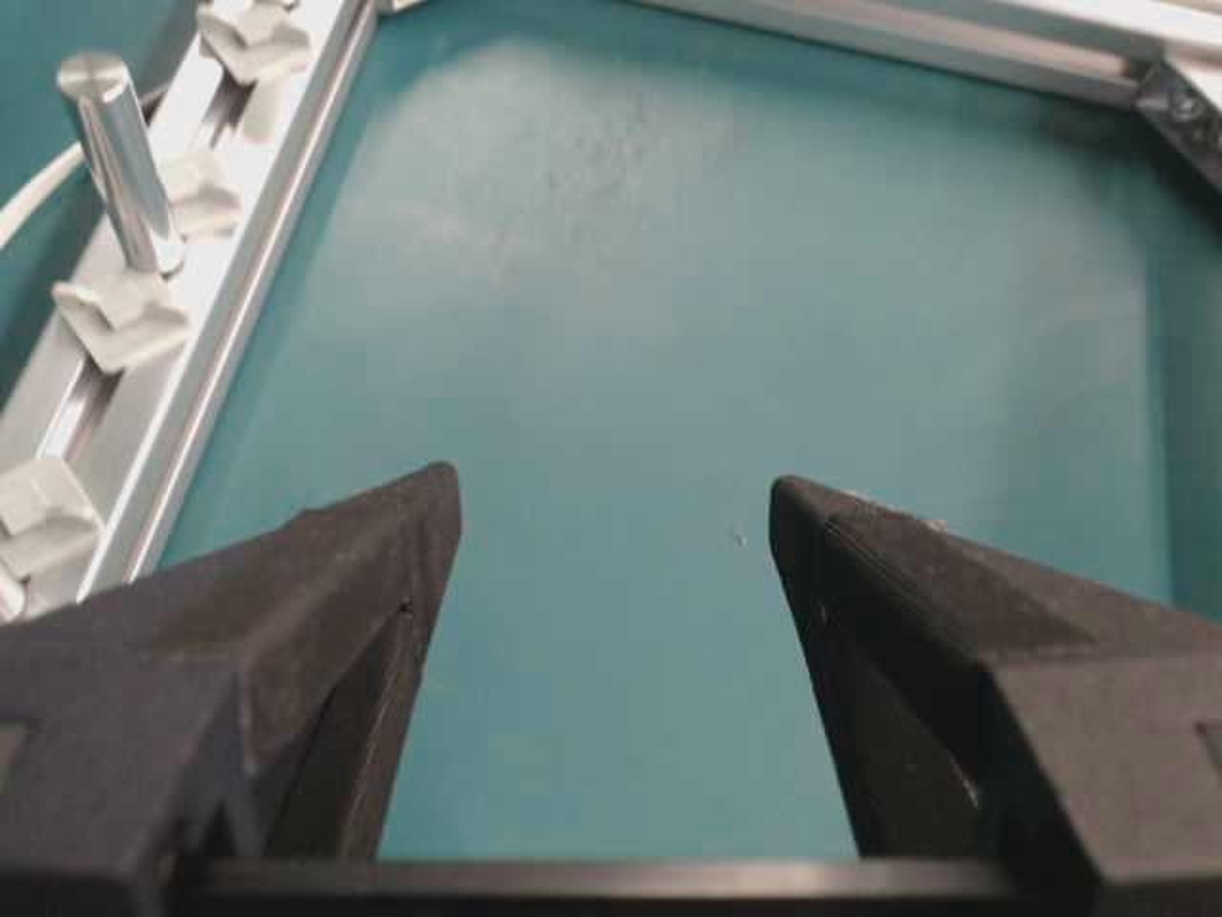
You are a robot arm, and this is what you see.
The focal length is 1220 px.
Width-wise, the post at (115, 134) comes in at 1.1cm.
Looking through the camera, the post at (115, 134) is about 21.2cm away.
